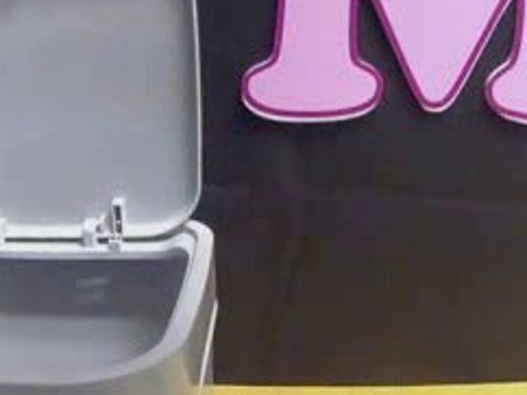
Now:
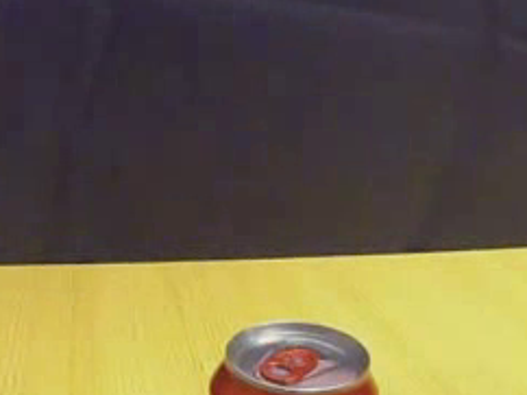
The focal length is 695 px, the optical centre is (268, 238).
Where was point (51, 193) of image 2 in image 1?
[265, 338]
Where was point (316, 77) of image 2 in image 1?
[476, 252]
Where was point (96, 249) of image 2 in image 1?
[300, 378]
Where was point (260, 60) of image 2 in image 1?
[429, 242]
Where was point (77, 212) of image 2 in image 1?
[285, 352]
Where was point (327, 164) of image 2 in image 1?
[486, 316]
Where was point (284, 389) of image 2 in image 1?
out of view
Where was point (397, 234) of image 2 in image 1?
out of view
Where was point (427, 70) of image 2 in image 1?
out of view
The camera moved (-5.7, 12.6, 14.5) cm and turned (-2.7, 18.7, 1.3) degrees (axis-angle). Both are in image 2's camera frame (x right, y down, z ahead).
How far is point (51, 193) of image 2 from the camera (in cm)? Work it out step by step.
In image 1: (265, 338)
Lens distortion: too large to triangulate
Depth ≈ 52.3 cm
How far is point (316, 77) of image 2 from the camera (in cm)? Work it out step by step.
In image 1: (476, 252)
Lens distortion: too large to triangulate
Depth ≈ 53.5 cm
